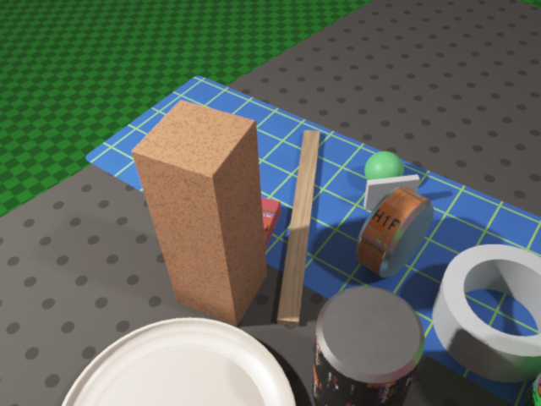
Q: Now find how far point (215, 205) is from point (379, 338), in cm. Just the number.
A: 14.3
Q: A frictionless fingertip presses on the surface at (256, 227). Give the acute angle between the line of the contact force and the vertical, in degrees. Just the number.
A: 90
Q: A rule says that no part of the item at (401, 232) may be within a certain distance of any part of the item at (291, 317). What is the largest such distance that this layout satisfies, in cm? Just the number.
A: 5.2
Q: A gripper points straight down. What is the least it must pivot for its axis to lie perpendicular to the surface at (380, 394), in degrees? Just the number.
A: 90
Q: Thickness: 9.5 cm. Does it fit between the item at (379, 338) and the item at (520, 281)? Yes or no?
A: No
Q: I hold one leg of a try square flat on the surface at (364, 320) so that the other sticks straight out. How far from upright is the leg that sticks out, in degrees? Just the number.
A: 0
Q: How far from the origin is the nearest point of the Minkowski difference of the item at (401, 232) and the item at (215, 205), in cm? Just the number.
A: 8.5
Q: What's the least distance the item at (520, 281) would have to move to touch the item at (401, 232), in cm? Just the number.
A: 4.1
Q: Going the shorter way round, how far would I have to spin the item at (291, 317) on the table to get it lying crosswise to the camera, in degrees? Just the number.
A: 82
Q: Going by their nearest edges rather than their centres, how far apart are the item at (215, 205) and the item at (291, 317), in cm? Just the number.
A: 1.7
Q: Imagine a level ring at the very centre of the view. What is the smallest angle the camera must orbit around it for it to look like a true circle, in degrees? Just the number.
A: 43
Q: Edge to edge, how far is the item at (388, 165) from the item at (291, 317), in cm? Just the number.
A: 5.7
